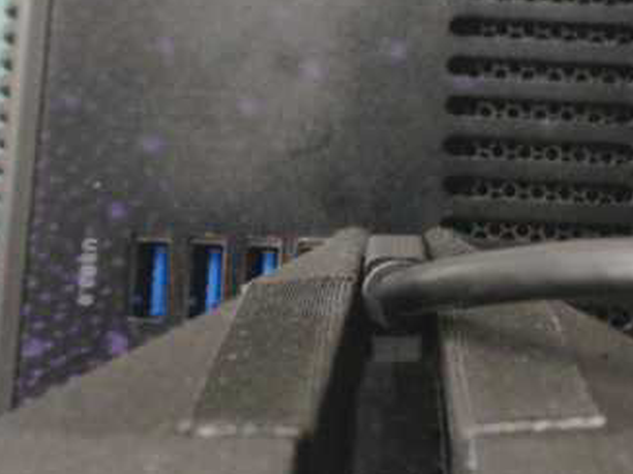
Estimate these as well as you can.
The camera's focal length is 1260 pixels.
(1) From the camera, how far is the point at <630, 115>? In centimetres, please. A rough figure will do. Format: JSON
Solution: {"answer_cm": 19}
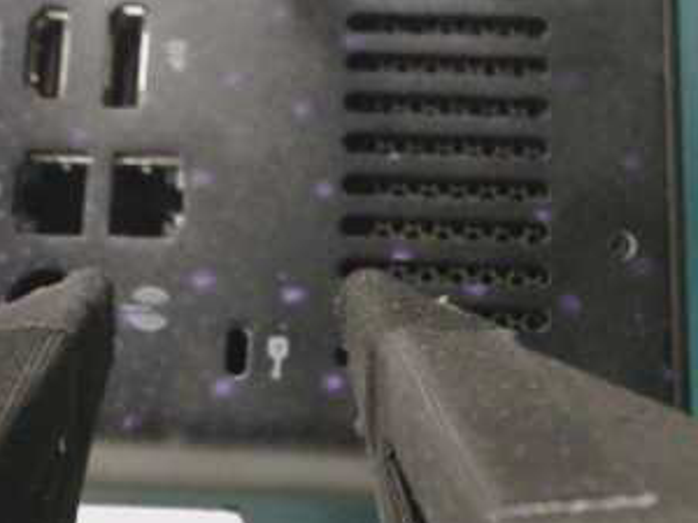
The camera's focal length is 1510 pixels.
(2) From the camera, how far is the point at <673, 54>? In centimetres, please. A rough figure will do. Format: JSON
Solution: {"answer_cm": 22}
